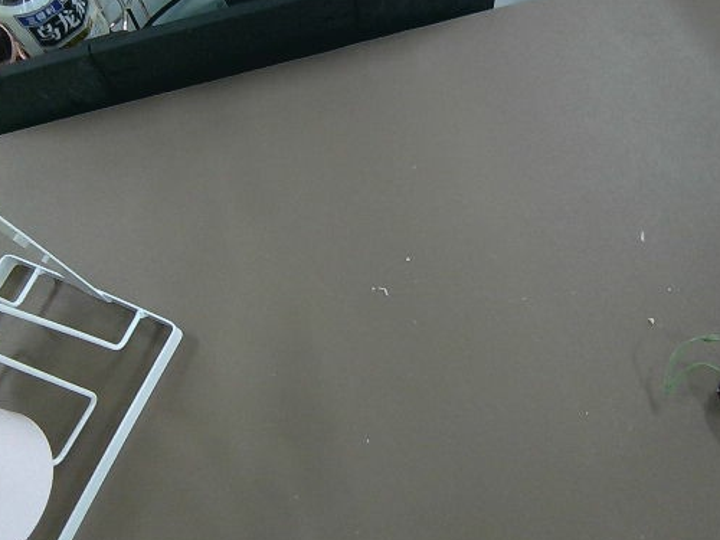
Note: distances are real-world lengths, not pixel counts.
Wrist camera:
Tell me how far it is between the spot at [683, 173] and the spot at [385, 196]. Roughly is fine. 19 cm
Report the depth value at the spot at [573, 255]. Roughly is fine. 42 cm
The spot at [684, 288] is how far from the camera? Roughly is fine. 41 cm
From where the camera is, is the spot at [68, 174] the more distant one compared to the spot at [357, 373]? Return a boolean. True
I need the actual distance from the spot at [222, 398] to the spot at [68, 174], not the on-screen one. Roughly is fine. 20 cm
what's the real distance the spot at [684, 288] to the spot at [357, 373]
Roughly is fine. 20 cm
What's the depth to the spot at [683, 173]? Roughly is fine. 43 cm
